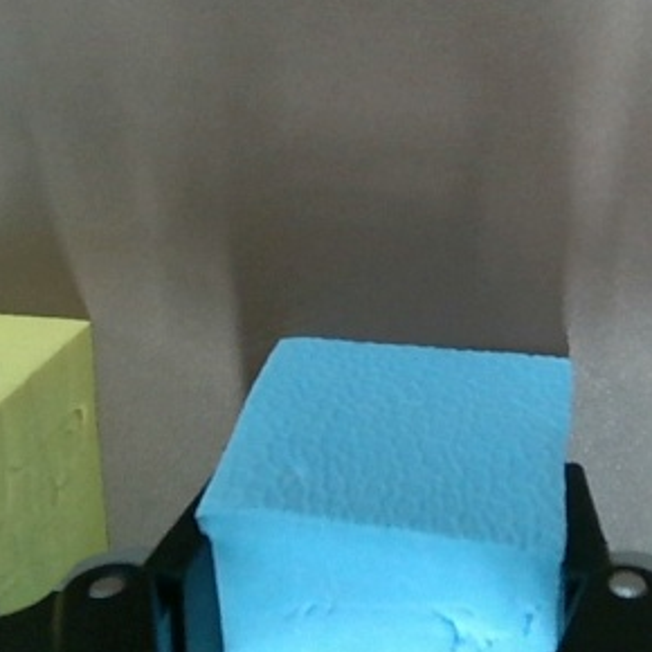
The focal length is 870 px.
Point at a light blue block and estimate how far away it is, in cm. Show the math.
Position in the image: (383, 509)
Edges: (211, 536), (561, 553)
Span in the image = sqrt((561 - 211)^2 + (553 - 536)^2) = 350 px
Actual span: about 5.0 cm
Depth = focal length * actual span / span in the image = 870 * 5.0 / 350 = 12.4 cm
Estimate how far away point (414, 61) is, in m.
0.16
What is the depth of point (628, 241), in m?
0.17
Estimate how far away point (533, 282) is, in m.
0.17
